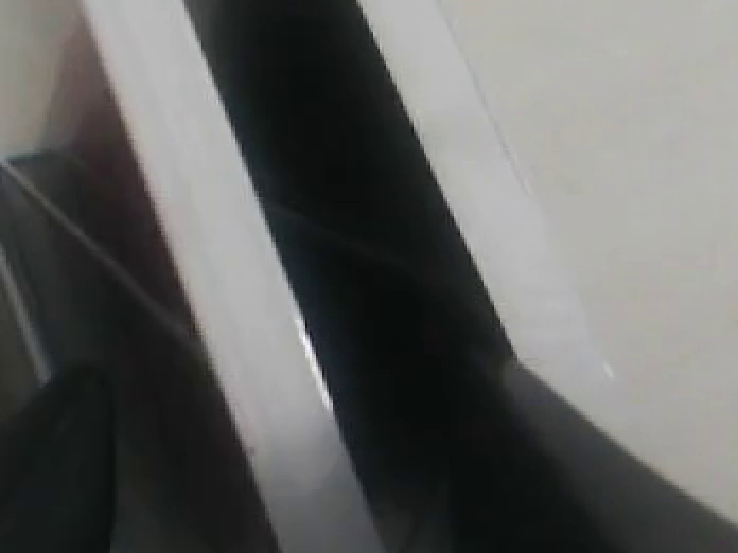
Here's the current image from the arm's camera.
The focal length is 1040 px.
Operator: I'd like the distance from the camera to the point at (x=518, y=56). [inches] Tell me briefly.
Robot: The camera is separated from the point at (x=518, y=56) by 14.0 in.
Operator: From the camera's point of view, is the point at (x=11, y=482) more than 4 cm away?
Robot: yes
